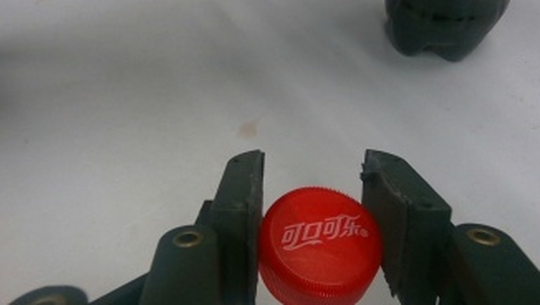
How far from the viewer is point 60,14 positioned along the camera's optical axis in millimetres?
260

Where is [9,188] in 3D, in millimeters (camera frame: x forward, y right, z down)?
(195, -140, 19)

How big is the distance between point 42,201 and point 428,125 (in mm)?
203

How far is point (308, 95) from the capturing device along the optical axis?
0.201 m

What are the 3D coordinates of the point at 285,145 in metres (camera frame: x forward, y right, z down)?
(0.187, 0.008, -0.004)

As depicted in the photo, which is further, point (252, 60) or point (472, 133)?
point (252, 60)

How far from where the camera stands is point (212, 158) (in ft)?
0.621

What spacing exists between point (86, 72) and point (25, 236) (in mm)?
105

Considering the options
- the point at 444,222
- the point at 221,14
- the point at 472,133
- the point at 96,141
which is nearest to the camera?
the point at 444,222

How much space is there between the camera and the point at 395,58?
20.4cm

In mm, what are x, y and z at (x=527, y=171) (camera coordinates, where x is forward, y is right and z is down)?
(163, 120, 9)

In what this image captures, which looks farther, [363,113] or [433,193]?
[363,113]

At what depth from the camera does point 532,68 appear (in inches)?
7.39

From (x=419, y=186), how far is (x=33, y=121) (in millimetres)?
221

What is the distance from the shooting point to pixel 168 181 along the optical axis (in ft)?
0.609

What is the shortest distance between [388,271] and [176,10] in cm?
22.5

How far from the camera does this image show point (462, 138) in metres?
0.175

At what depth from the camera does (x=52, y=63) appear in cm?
23.7

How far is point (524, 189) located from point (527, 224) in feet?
0.054

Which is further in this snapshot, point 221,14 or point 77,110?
point 221,14

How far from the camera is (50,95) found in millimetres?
224

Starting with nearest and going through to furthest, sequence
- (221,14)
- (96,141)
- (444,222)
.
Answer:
(444,222) → (96,141) → (221,14)

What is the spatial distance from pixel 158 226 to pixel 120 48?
5.02 inches
